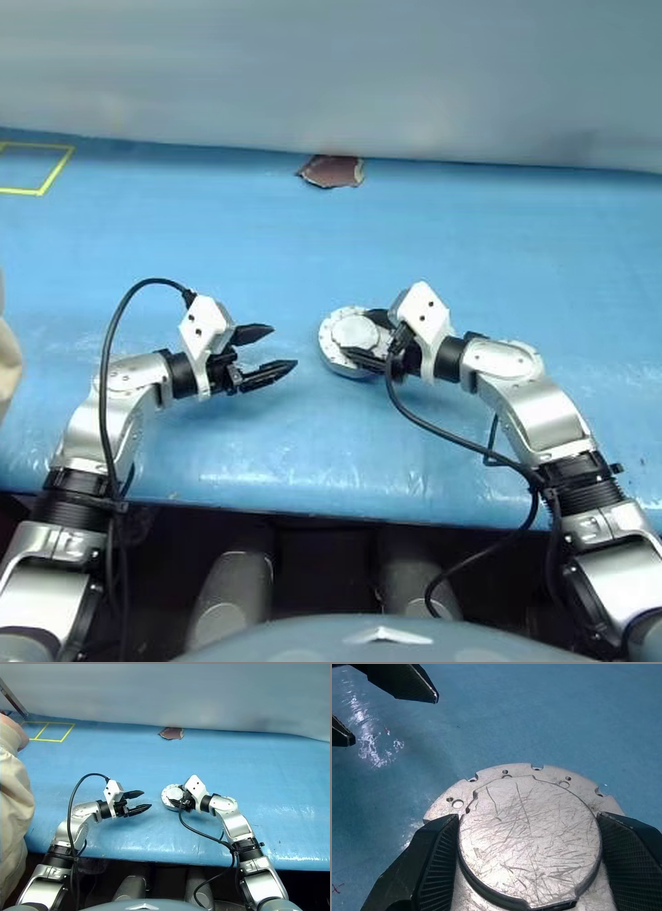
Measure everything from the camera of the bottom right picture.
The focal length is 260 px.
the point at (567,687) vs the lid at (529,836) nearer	the lid at (529,836)
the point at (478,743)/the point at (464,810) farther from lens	the point at (478,743)
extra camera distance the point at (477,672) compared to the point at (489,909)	26.3 cm
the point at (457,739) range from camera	25.2 cm
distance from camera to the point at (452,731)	26.0 cm
